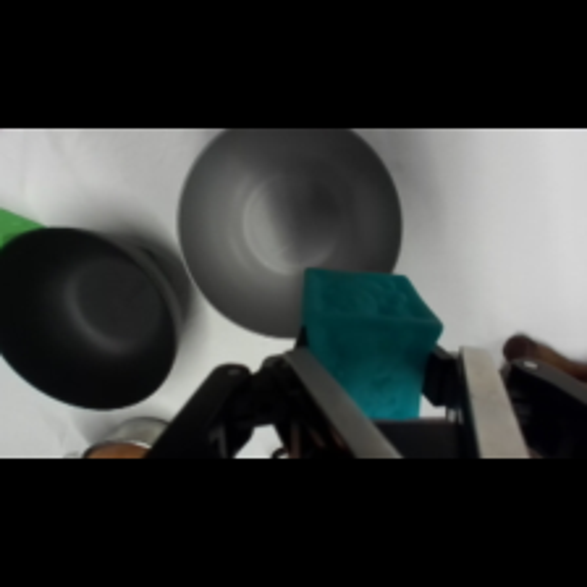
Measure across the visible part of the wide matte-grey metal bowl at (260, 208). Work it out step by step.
Real span ≈ 17.8 cm
Opposite edges: (179, 233), (399, 233)
Span in pixels = 399 − 179 = 220 px
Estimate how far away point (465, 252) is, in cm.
30.1
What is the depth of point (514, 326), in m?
0.32
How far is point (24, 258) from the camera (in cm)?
28.3
